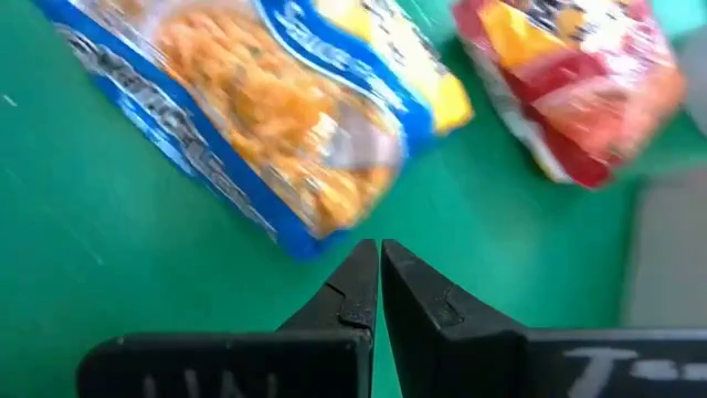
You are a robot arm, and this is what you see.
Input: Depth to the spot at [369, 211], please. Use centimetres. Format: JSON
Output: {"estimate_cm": 16.1}
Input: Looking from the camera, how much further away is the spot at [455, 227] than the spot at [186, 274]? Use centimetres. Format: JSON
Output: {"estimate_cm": 4.0}
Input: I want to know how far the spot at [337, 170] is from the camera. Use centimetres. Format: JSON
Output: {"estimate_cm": 12.2}
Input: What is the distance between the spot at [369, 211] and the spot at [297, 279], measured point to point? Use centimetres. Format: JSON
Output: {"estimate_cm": 4.3}
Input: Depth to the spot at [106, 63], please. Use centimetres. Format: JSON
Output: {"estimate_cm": 13.2}
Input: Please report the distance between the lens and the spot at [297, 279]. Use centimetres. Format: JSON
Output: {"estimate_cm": 14.6}
